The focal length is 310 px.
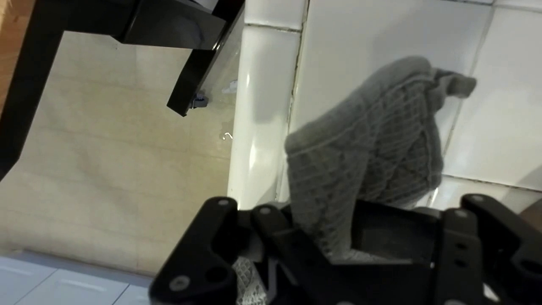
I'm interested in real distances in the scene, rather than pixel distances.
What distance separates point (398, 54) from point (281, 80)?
79 millimetres

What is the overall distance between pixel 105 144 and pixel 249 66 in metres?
1.329

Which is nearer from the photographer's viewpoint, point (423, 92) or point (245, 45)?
point (423, 92)

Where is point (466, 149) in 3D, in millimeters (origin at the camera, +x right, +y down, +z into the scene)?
(135, -3, 217)

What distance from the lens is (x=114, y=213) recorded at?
4.775ft

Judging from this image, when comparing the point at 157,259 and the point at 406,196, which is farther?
the point at 157,259

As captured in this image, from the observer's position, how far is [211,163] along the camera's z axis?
1333 mm

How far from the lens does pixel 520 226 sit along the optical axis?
11.1cm

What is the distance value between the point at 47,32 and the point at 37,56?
0.032 m

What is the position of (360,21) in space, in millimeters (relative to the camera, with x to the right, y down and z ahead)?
(57, -86, 201)

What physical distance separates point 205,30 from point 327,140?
2.815 feet

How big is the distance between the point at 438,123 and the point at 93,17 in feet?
1.574

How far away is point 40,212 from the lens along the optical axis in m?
1.510

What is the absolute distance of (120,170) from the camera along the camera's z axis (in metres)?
1.377

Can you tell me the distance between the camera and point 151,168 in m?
1.358

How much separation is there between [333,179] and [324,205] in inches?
0.43

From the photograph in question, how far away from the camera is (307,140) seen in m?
0.120

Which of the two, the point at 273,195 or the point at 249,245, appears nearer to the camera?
the point at 249,245

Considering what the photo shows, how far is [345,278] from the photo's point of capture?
3.37 inches

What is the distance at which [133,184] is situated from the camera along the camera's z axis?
1.394 metres

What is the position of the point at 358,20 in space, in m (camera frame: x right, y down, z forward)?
(0.055, -0.087, 0.201)

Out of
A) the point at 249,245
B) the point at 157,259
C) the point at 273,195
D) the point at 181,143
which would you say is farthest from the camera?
the point at 157,259

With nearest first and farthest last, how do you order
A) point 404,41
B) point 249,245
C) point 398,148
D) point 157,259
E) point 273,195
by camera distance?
point 249,245 → point 398,148 → point 404,41 → point 273,195 → point 157,259
